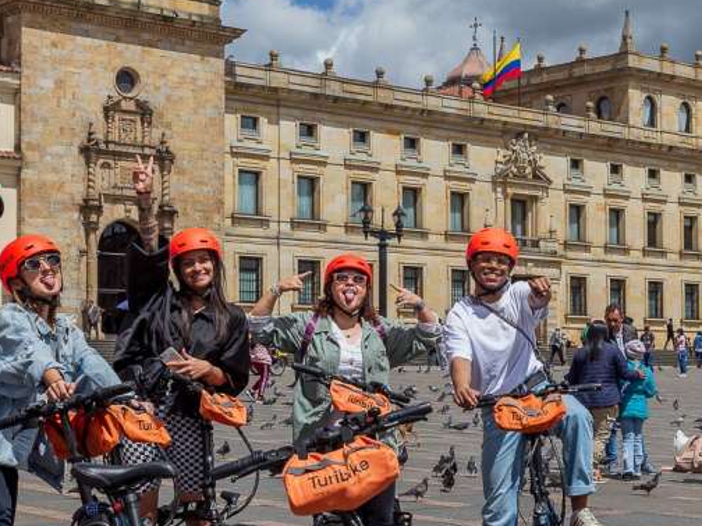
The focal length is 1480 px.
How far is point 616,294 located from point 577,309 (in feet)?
9.50

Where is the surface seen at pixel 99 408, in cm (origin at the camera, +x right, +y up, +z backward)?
(-83, -48, -499)

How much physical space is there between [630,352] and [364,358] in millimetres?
17473

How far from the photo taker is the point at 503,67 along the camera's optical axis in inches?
2614

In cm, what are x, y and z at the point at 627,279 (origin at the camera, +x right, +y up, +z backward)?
(1265, -72, -6727)

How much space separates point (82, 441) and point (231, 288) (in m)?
49.6

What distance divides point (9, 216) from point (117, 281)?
161 inches

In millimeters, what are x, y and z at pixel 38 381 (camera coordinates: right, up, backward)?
(-1172, -450, -5712)

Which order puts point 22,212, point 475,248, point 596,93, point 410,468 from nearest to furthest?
point 475,248 → point 410,468 → point 22,212 → point 596,93

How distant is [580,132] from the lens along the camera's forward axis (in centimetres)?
6533

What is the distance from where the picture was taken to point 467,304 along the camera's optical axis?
6.35 metres

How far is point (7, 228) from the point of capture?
1919 inches

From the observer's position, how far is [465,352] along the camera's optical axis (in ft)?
20.4

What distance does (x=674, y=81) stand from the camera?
69709 millimetres

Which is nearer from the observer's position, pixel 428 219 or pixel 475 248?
pixel 475 248

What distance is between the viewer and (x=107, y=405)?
4968mm

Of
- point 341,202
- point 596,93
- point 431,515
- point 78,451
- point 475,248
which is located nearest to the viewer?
point 78,451

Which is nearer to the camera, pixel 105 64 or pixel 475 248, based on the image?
pixel 475 248

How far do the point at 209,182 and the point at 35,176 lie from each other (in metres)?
6.54

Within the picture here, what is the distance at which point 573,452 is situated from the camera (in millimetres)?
6605

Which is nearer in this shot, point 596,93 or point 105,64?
point 105,64

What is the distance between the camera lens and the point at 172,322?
20.8ft

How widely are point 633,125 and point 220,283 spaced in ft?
206
